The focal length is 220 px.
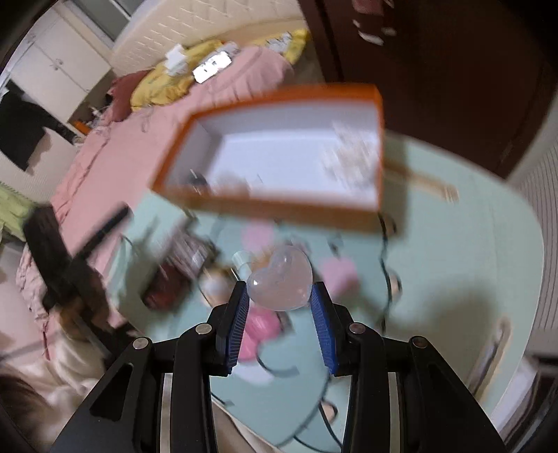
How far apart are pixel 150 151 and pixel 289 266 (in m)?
0.644

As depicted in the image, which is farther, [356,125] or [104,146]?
[104,146]

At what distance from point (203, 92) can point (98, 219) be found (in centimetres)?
58.2

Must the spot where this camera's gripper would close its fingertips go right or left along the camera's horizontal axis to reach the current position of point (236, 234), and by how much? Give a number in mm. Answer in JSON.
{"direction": "left", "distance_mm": 44}

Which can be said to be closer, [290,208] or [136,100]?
[290,208]

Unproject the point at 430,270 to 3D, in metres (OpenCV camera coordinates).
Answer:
(0.132, 0.032, 0.149)

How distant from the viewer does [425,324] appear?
13.6cm

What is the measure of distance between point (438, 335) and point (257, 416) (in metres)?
0.183

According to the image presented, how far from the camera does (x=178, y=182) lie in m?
0.244

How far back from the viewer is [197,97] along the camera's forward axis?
57.3 cm

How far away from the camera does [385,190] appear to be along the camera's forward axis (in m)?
0.186

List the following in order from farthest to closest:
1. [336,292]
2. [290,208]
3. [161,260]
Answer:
[161,260] → [336,292] → [290,208]

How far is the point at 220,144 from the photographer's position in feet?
0.915

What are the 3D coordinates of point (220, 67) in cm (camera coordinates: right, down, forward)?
(-20.9, -60.6, 58.6)

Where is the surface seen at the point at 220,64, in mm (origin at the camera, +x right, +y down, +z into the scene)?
(-207, -618, 580)

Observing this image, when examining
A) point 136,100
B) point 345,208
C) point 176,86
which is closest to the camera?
point 345,208

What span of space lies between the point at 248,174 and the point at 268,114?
0.075 m

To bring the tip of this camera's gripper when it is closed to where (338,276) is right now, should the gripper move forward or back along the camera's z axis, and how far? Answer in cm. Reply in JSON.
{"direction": "forward", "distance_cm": 4.8}

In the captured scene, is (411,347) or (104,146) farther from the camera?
(104,146)

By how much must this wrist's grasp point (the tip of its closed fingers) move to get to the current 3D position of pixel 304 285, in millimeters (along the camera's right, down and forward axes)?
(18, 0, 18)

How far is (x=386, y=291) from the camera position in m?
0.158

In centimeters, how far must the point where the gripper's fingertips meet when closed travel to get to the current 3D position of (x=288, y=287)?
2.1

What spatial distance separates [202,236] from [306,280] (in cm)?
14.5

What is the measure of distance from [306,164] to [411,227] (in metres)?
0.125

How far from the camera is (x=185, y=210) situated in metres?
0.260

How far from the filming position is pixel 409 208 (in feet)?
0.565

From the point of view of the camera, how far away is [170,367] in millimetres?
62
